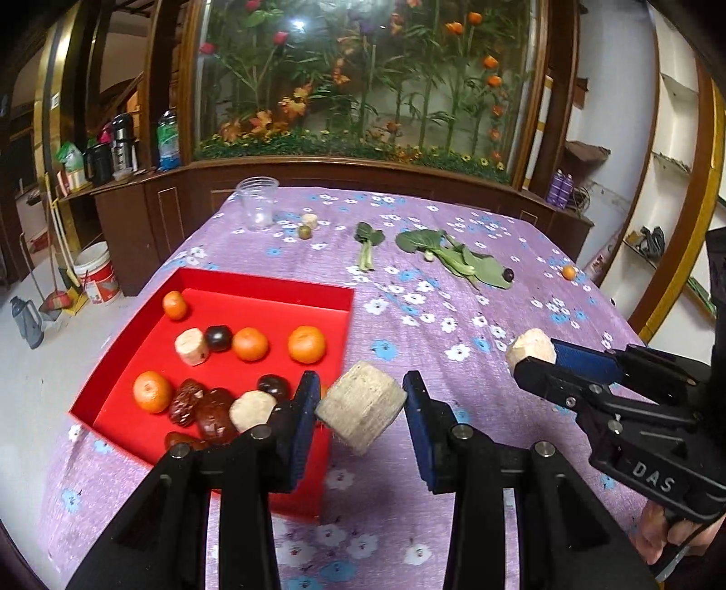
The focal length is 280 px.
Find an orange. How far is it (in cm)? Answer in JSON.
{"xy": [306, 343], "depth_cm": 24.7}
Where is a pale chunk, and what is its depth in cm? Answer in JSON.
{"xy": [361, 404], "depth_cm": 9.9}
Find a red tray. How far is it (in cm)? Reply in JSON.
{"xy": [273, 306], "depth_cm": 31.9}
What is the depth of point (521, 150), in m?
1.21
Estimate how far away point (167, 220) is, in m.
1.18
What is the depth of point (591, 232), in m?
1.30
